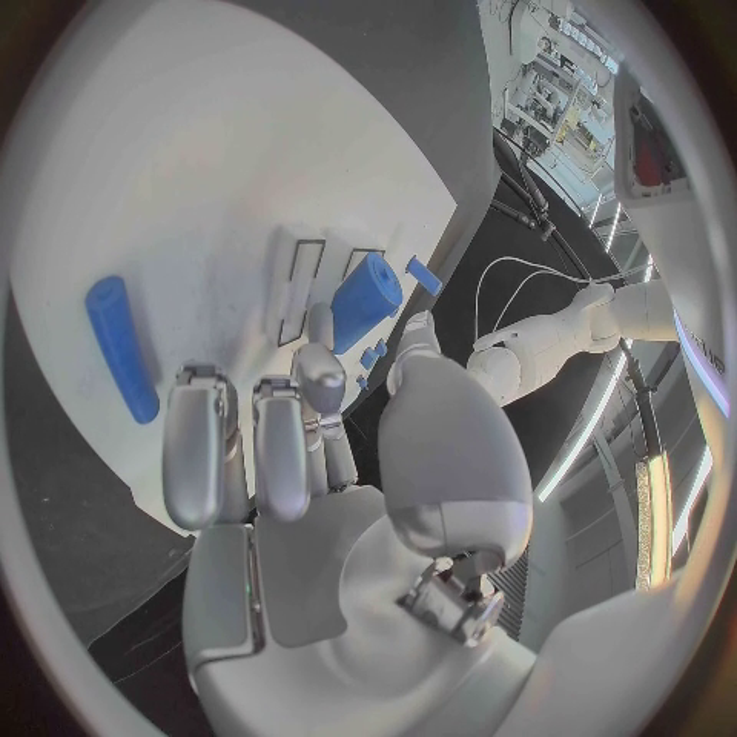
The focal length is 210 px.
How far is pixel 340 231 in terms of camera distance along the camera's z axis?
11.7 centimetres

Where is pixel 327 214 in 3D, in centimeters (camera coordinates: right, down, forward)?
(-1.9, -6.8, 10.1)

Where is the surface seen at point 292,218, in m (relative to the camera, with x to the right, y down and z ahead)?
(-0.033, -0.057, 0.086)

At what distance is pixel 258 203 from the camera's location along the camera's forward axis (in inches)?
2.71

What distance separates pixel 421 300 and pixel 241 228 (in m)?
0.427

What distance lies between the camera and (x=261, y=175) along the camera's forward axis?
0.062 meters

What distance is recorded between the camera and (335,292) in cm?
12.5

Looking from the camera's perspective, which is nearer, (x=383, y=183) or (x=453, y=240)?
(x=383, y=183)

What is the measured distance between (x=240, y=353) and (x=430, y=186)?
0.667ft

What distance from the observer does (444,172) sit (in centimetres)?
17.1

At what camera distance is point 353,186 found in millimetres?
102

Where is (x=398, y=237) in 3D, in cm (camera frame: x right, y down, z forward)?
(3.4, -9.8, 17.7)

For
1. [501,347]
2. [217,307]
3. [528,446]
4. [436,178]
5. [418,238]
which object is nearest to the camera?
[217,307]

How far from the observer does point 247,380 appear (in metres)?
0.126

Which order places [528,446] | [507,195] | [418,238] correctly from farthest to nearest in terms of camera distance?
1. [528,446]
2. [507,195]
3. [418,238]

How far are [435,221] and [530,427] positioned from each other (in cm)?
102.4

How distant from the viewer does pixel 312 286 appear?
0.111 metres

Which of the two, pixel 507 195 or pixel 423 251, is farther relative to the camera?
pixel 507 195

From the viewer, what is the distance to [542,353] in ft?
0.956

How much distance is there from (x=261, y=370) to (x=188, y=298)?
72 millimetres

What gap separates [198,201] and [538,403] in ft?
3.882

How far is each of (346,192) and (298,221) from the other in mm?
33

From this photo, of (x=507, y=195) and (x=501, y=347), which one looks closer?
(x=501, y=347)
